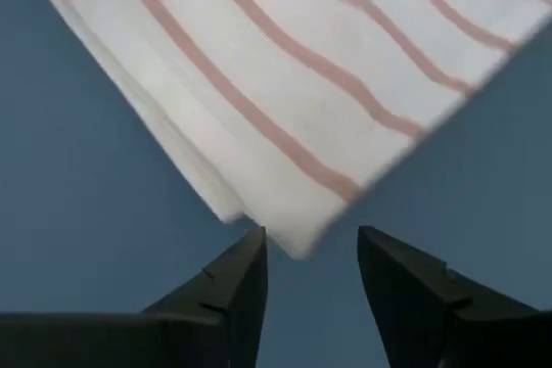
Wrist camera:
What's the depth of the red-striped white towel located at <287, 92> in this frame? In centimetres, please. Roughly is fine. Leave out the unit. 14
Which vertical way does the arm shift, in its camera's picture, to aim straight at the red-striped white towel located at <287, 92>? up
